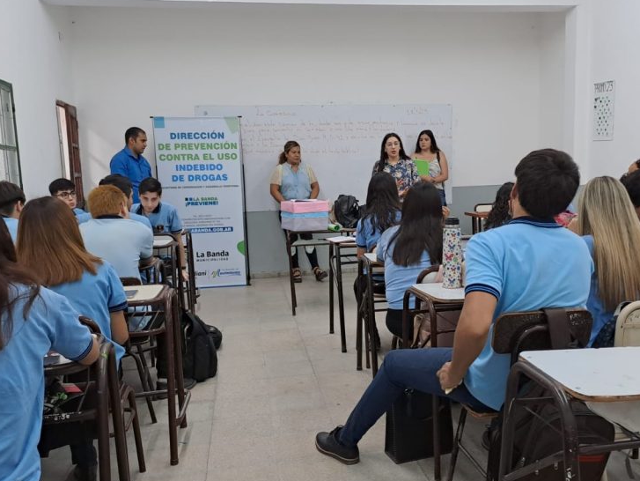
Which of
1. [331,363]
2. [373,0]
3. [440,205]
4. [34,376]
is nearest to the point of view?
[34,376]

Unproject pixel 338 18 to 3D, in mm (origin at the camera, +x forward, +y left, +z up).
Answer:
(6761, -214, 2463)

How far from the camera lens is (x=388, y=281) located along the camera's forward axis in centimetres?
308

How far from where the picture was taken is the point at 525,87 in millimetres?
7143

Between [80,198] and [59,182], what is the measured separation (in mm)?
2025

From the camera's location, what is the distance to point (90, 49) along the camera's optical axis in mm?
6520

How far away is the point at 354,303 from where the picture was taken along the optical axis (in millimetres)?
5268

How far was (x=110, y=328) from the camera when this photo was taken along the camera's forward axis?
2249 mm

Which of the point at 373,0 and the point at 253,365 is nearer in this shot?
the point at 253,365

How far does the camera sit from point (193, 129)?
6168 mm

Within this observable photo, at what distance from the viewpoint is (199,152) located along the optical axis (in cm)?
620

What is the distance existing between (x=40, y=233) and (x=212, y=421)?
47.8 inches

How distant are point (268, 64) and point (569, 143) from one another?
3.38m

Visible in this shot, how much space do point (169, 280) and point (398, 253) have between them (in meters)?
1.71

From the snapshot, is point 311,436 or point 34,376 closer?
point 34,376

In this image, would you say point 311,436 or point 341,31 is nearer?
point 311,436

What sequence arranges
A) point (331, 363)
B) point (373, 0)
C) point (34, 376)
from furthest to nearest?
point (373, 0) > point (331, 363) > point (34, 376)

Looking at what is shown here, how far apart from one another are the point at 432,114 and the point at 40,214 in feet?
17.7

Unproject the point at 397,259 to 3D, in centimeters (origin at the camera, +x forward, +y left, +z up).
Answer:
(302, -39, -10)

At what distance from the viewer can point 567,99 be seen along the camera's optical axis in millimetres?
6377

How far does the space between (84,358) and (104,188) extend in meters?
1.68

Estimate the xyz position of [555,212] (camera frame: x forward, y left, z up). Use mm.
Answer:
(1719, -691, 81)

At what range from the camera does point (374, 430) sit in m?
2.63
